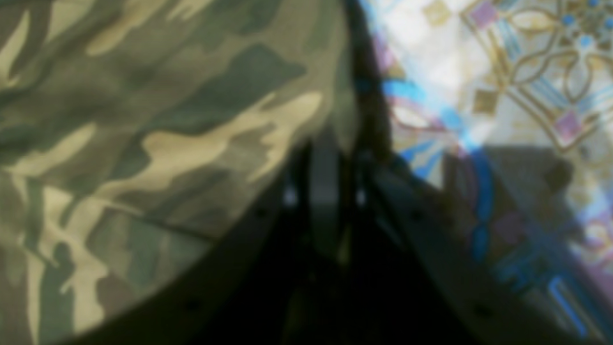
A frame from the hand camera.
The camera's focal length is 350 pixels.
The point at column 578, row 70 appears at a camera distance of 10 centimeters.
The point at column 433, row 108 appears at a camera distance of 11 centimeters.
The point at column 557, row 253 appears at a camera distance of 11 centimeters.
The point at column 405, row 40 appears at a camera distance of 11 centimeters.
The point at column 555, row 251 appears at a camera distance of 11 centimeters.
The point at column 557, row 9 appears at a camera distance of 10 centimeters.
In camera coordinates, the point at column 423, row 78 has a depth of 11 centimeters.
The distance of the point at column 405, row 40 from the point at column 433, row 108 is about 2 centimeters.
